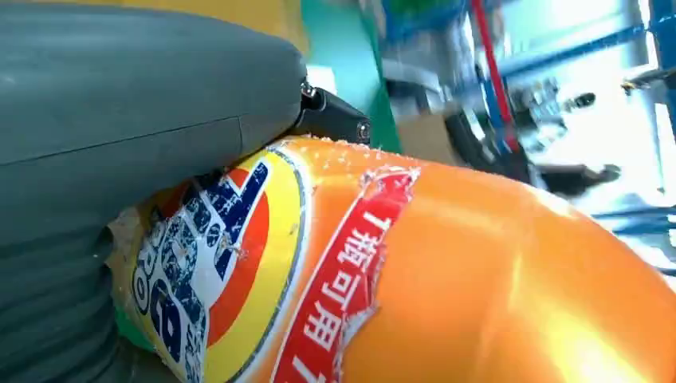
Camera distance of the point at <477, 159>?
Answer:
roughly 71.5 centimeters
